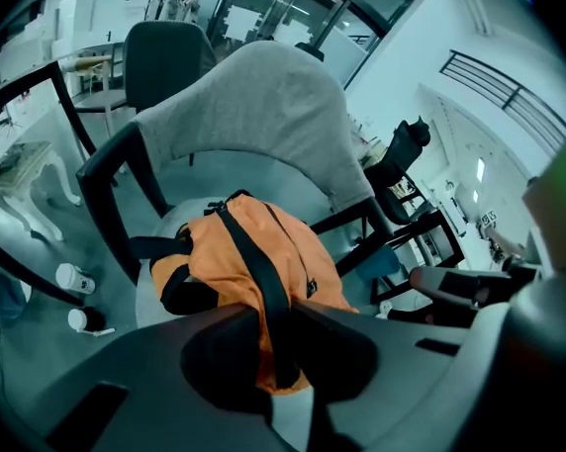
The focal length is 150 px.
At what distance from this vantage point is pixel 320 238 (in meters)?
1.128

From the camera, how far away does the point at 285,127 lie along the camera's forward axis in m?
0.332

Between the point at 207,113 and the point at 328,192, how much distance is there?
0.350 m

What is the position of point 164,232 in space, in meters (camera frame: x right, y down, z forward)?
(-0.233, 0.013, 0.246)

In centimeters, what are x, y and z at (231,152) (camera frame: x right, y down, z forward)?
(-44.6, -64.2, 118.1)

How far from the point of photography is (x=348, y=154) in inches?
13.43

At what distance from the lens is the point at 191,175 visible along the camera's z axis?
872 millimetres

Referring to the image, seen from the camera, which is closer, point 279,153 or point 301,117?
point 301,117

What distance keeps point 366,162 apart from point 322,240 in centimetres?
300.4

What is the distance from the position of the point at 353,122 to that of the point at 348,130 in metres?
2.859

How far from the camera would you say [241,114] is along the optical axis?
27.8 centimetres

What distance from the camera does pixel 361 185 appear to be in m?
0.339

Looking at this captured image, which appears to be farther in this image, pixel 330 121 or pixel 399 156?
pixel 399 156

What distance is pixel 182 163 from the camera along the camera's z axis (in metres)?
0.885

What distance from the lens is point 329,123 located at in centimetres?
31.9

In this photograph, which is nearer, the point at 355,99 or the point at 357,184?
the point at 357,184

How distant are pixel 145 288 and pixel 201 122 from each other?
1.053 ft

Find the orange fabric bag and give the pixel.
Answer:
(205, 261)
